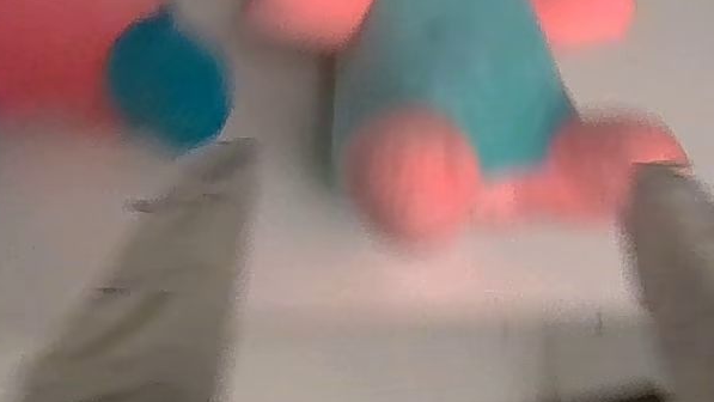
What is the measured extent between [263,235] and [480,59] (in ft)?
0.300

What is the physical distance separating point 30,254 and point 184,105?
63mm

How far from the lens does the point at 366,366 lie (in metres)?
0.807

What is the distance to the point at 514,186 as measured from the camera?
0.253 meters

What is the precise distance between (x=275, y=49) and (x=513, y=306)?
13.3 centimetres

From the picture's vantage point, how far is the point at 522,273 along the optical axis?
0.301 meters

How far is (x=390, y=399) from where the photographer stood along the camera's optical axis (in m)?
0.805

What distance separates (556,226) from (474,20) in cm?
10.3

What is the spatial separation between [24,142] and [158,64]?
0.056m

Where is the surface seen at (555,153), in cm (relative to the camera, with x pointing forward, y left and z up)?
(25.3, -6.5, 1.6)

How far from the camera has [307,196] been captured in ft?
0.898

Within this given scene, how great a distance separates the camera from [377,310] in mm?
265

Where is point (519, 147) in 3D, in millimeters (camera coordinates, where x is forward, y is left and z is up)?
(249, -52, 17)

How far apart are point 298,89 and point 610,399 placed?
25.10 inches

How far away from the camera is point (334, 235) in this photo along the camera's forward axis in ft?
0.890

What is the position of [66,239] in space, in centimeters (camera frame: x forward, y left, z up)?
(23.0, 8.6, -1.1)

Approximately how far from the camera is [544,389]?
2.919 ft

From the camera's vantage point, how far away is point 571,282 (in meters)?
0.309
